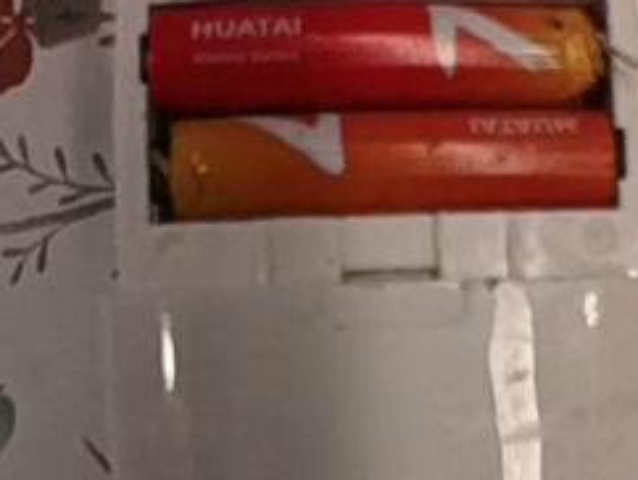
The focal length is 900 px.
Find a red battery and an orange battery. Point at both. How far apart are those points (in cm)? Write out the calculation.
Red battery: pixel (243, 56), depth ≈ 8.0 cm
Orange battery: pixel (378, 162), depth ≈ 8.2 cm
Offset in the image plane ≈ 1.6 cm
Depth offset = 8.2 - 8.0 = 0.2 cm
Total distance = √(offset in the image plane² + depth offset²) = √(1.6² + 0.2²) = 1.6 cm
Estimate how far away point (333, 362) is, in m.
0.079
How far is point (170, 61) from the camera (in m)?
0.079
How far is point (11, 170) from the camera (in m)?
0.101
